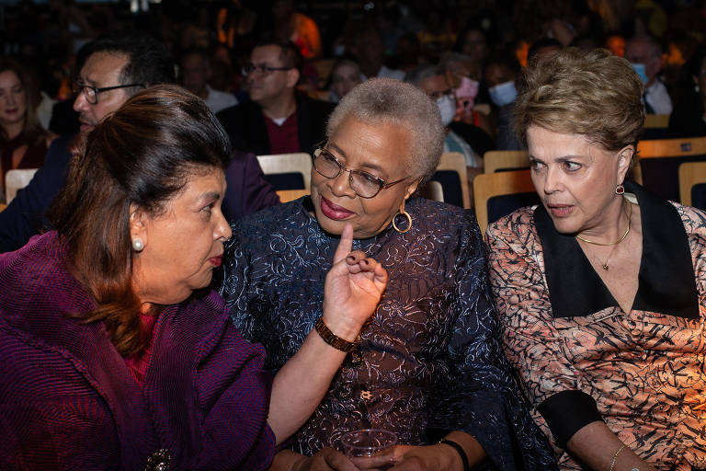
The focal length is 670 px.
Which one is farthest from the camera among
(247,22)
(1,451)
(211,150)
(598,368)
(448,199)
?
(247,22)

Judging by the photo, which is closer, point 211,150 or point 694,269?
point 211,150

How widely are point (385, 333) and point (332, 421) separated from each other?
30 cm

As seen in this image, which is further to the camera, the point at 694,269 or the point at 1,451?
the point at 694,269

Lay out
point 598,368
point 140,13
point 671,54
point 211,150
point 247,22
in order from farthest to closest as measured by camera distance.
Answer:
1. point 140,13
2. point 247,22
3. point 671,54
4. point 598,368
5. point 211,150

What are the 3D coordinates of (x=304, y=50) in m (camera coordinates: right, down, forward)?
(-0.67, -2.57, 9.24)

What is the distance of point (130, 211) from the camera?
1.47 metres

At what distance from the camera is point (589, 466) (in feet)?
6.05

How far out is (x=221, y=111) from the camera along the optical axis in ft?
16.5

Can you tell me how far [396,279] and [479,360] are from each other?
0.36m

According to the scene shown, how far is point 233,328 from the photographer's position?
185cm

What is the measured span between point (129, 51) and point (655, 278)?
86.5 inches

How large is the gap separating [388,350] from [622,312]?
2.36ft

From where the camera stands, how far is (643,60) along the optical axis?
643cm

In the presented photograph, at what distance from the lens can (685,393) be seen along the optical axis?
6.49ft

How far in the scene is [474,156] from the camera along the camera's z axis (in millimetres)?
4812

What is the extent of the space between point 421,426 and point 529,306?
484mm

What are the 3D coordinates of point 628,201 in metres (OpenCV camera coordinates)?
(0.92, -0.12, 2.23)

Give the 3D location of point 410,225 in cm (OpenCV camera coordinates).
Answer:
(18, -3, 213)

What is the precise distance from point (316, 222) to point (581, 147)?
2.72ft

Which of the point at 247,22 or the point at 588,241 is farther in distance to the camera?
the point at 247,22

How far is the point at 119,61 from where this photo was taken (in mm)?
2766

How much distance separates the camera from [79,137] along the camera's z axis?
8.39 ft
